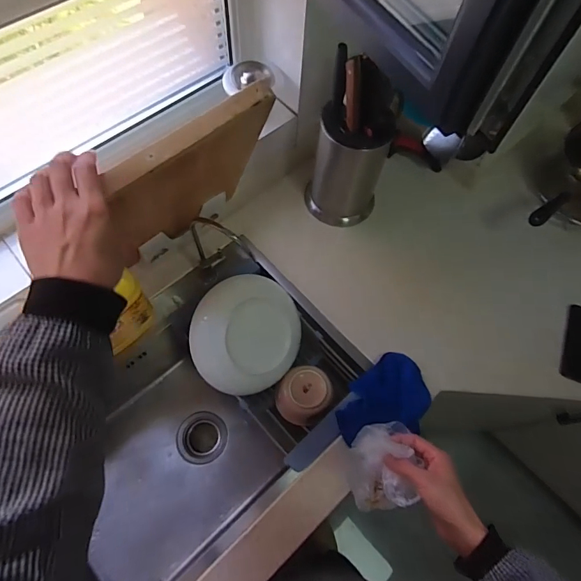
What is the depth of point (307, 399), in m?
0.770
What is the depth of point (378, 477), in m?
0.515
